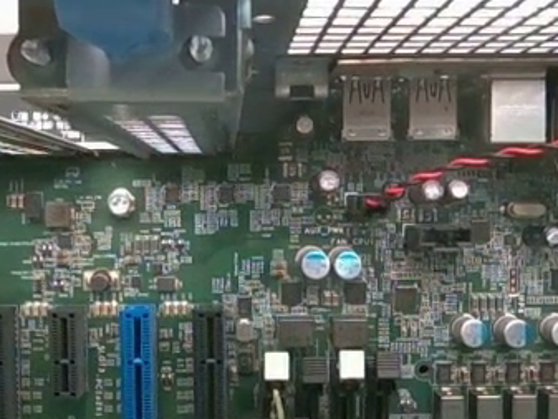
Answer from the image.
- Estimate depth: the motherboard at <201, 226>. Round it.
- Approximately 19 cm
- How far back from the lens is pixel <469, 131>? Round it.
- Approximately 18 cm
- How far is pixel <328, 146> from the motherboard at <201, 226>? Round it.
- Approximately 4 cm
- How much farther into the scene does pixel <471, 325> lie than pixel <436, 50>? Round it.
- Approximately 3 cm
- Depth reading at pixel <328, 146>? Round it.
- Approximately 19 cm
- From the viewpoint of this shot, is pixel <265, 93> under 7 cm away? Reply YES or NO.
- NO
